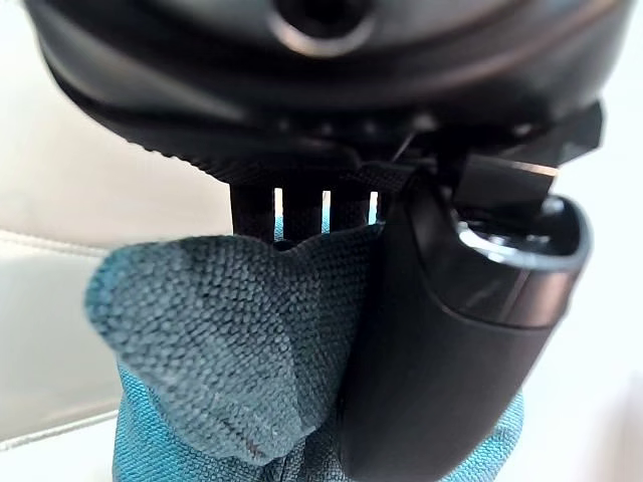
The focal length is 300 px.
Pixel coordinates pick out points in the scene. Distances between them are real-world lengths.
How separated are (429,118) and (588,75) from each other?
0.072 feet

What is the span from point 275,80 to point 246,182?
47 mm

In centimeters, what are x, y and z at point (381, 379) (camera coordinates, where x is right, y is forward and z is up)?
(0.9, 5.9, -2.4)

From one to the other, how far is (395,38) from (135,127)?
0.05m

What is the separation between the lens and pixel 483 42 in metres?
0.04

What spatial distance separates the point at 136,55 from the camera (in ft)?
0.13

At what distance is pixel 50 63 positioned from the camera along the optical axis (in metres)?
0.05

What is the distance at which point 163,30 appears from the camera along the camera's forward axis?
3.8 cm

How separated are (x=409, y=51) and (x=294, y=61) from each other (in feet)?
0.05

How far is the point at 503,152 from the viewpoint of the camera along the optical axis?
5.0 cm

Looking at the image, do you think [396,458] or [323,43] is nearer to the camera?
[323,43]

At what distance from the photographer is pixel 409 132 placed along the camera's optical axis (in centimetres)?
5.1

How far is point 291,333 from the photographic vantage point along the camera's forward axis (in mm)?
53

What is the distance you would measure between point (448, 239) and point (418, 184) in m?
0.01

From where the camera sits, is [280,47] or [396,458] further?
[396,458]

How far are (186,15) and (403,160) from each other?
40 mm

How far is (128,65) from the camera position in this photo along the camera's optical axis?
4.2 centimetres

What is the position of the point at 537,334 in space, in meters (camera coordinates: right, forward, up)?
(0.032, 0.046, -0.012)

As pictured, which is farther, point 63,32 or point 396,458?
point 396,458

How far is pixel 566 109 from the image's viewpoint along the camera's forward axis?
4.6 cm

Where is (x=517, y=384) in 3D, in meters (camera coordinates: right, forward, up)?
(0.032, 0.052, -0.022)
